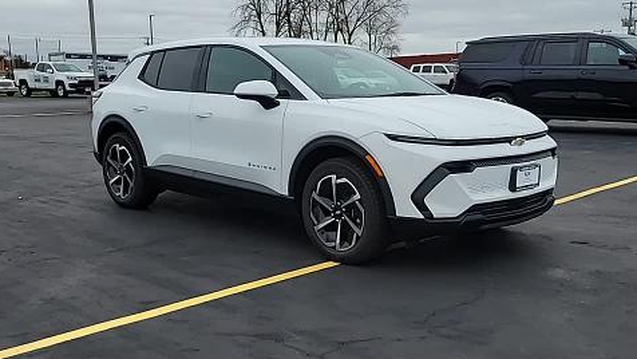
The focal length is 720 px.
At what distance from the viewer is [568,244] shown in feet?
18.7

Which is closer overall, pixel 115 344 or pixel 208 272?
pixel 115 344

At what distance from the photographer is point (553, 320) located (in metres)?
4.05

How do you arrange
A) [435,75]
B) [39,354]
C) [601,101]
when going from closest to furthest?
[39,354] → [601,101] → [435,75]

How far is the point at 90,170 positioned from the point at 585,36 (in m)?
9.44

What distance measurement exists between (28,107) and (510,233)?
979 inches

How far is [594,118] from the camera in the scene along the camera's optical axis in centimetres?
1381

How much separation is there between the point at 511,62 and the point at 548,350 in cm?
1188

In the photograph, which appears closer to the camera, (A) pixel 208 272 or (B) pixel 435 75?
(A) pixel 208 272

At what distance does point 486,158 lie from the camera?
4.75 meters

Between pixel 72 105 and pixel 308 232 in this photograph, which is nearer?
pixel 308 232

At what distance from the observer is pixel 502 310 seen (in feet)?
13.9

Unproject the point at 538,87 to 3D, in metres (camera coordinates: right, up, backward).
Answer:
(4.33, 1.80, -14.27)

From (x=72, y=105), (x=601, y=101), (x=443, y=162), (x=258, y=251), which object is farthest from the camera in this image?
(x=72, y=105)

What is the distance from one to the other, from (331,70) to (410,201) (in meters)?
1.65

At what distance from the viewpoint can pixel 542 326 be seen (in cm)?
397

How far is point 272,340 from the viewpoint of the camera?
12.5ft

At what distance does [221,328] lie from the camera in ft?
13.1

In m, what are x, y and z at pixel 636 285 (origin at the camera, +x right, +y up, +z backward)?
(2.06, -0.69, -4.66)

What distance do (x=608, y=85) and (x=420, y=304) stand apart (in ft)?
34.2

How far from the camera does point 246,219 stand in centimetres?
682

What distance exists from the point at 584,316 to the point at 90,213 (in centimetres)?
485

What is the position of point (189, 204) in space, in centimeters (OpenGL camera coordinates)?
(-136, -26, -759)
